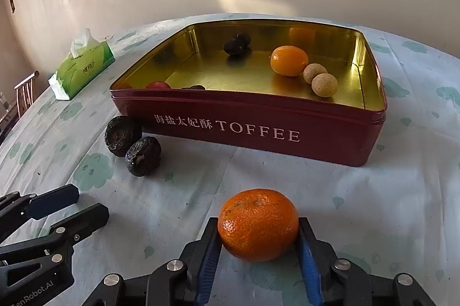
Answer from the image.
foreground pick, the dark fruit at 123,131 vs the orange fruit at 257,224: the orange fruit
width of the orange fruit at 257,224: 3.9 centimeters
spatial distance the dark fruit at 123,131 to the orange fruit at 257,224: 15.0 centimeters
